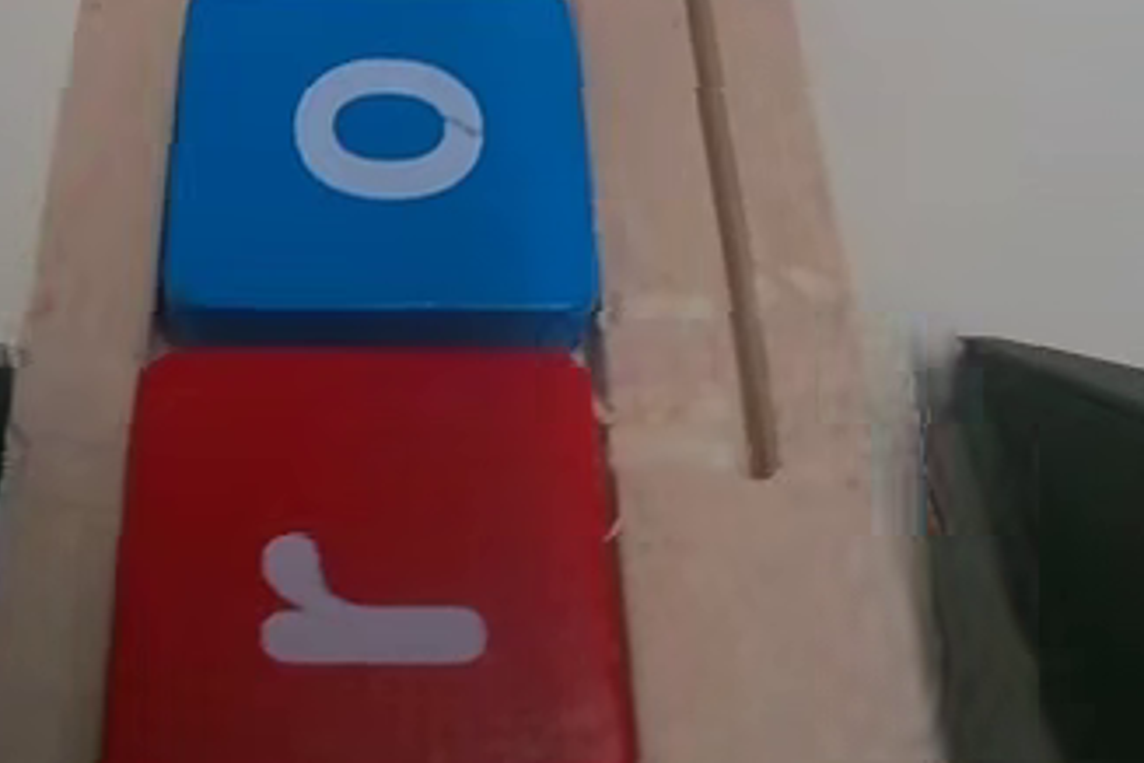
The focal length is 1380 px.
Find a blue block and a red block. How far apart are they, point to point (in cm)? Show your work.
Blue block: at (379, 183), depth ≈ 9.6 cm
Red block: at (372, 624), depth ≈ 7.8 cm
Offset across the image ≈ 2.6 cm
Depth offset = 9.6 - 7.8 = 1.8 cm
Total distance = √(offset across the image² + depth offset²) = √(2.6² + 1.8²) = 3.2 cm
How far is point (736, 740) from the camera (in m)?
0.08
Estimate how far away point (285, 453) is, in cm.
8.5
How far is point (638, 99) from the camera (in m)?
0.11
